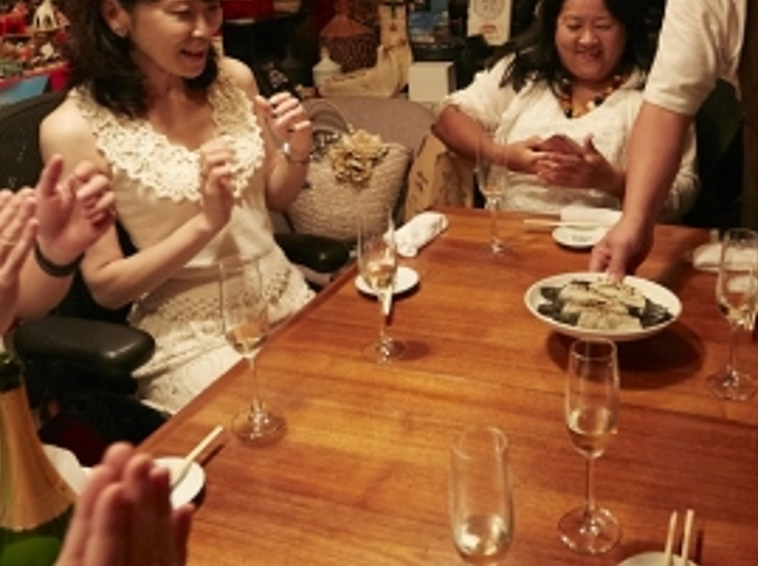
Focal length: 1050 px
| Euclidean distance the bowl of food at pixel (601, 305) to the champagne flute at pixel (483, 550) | 54.1 cm. |
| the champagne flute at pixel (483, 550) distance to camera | 88.8 cm. |
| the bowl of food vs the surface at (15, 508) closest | The surface at (15, 508). |
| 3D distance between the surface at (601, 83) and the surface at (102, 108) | 98.9 cm. |
